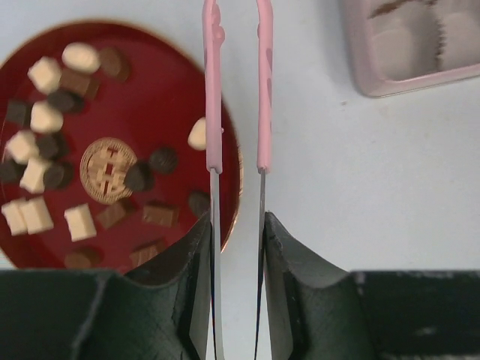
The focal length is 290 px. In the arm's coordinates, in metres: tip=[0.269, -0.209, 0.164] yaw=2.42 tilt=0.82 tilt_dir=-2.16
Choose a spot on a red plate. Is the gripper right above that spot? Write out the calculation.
Red plate: pixel (151, 112)
Going straight down, the gripper lands at: (262, 189)
Error right in the image ≈ -0.115 m
Error up in the image ≈ 0.081 m
Image right, in the arm's axes = (cos(yaw), sin(yaw)) = (cos(2.42), sin(2.42)) = (-0.751, 0.661)
Image up, in the arm's axes = (-sin(yaw), cos(yaw)) = (-0.661, -0.751)
Move = error right * image right + error up * image up = -0.115 * (-0.751, 0.661) + 0.081 * (-0.661, -0.751) = (0.033, -0.137) m
Goal = tip + move = (0.269, -0.209) + (0.033, -0.137) = (0.302, -0.346) m
Length of the move = sqrt(0.033^2 + (-0.137)^2) = 0.141 m
Lined up (within 0.02 m)? 0.141 >= 0.02, so no
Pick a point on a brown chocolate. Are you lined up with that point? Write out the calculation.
Brown chocolate: pixel (122, 208)
Going straight down, the gripper lands at: (262, 189)
Error right in the image ≈ -0.144 m
Error up in the image ≈ -0.019 m
Image right, in the arm's axes = (cos(yaw), sin(yaw)) = (cos(2.42), sin(2.42)) = (-0.751, 0.661)
Image up, in the arm's axes = (-sin(yaw), cos(yaw)) = (-0.661, -0.751)
Move = error right * image right + error up * image up = -0.144 * (-0.751, 0.661) + (-0.019) * (-0.661, -0.751) = (0.121, -0.081) m
Goal = tip + move = (0.269, -0.209) + (0.121, -0.081) = (0.390, -0.290) m
Length of the move = sqrt(0.121^2 + (-0.081)^2) = 0.146 m
Lined up (within 0.02 m)? 0.146 >= 0.02, so no
